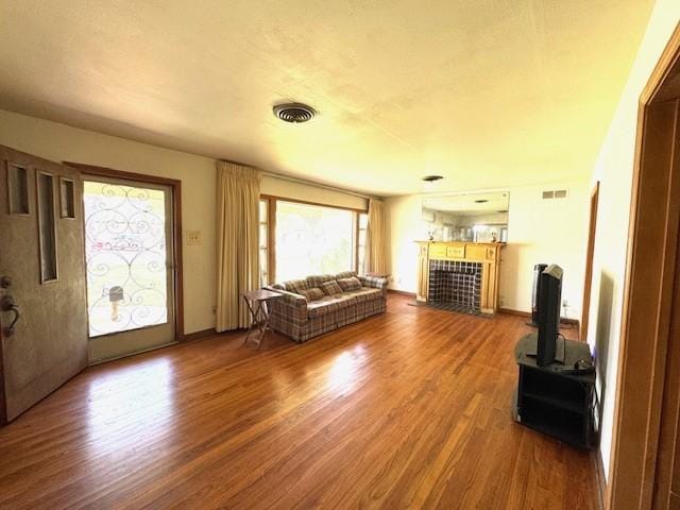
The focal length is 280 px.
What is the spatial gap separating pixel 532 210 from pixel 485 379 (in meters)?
3.64

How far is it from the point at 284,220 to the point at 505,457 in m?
4.12

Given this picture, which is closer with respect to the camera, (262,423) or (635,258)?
(635,258)

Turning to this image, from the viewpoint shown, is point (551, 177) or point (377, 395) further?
point (551, 177)

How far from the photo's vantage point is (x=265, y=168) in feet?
13.7

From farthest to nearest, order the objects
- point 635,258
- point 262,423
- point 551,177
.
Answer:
point 551,177, point 262,423, point 635,258

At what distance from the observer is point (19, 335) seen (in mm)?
2109

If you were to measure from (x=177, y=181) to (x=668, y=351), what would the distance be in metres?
4.30

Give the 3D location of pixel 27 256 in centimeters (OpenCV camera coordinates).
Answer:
(-245, 1, 219)

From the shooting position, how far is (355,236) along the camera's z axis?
254 inches

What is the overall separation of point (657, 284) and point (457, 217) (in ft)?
16.1

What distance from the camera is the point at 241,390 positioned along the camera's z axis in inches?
98.8

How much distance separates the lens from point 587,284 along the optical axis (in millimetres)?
3529

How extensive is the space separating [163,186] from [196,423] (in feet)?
8.97

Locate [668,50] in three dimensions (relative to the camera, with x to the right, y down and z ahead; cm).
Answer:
(108, -67, 92)

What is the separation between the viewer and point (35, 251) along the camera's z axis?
2.27 m

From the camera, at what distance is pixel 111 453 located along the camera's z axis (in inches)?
69.7

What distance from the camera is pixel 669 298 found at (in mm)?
1155

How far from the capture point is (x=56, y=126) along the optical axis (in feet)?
8.69

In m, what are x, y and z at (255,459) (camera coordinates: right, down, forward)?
(-0.52, 1.27, 1.73)

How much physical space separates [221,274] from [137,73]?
8.33ft

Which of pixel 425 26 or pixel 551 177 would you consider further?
pixel 551 177

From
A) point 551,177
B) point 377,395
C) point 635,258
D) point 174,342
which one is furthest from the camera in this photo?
point 551,177
